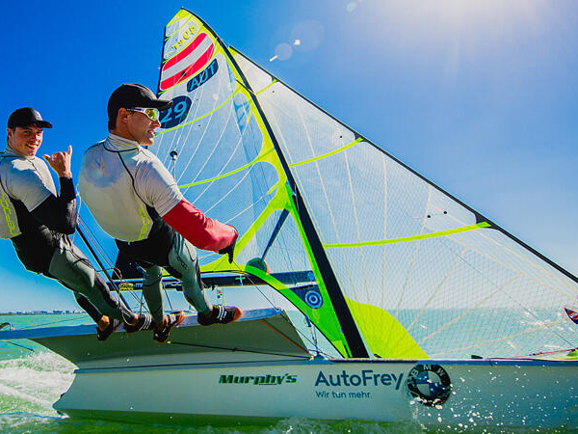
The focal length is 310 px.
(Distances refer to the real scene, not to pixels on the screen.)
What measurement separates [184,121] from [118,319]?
16.7ft

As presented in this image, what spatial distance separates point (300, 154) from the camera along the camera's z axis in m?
4.93

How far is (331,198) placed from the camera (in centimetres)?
445

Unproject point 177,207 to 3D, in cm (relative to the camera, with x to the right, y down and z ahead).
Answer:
(-53, -5, 149)

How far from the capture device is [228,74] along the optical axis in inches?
232

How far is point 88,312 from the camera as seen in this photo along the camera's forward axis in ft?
7.78

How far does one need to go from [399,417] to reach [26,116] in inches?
152

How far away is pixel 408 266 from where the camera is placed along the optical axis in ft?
12.1

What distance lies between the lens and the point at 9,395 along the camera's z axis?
15.6 feet

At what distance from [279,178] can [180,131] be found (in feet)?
10.2

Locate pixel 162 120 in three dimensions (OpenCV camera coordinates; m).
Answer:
(-2.82, -2.16, 6.89)

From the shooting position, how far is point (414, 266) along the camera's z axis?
365 centimetres

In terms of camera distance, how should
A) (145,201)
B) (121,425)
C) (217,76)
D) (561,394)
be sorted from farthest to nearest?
(217,76)
(121,425)
(561,394)
(145,201)

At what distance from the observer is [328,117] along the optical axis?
4753 millimetres

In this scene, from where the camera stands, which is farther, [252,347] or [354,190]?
[354,190]

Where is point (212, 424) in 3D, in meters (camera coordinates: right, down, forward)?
(-0.83, 2.25, 3.38)

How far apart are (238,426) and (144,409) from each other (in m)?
1.17

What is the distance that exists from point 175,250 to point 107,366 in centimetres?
318

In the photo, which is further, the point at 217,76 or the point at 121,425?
the point at 217,76

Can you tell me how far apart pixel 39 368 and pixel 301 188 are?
26.1 feet

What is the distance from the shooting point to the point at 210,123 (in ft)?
19.5

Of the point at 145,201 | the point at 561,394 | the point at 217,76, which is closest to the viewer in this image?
the point at 145,201
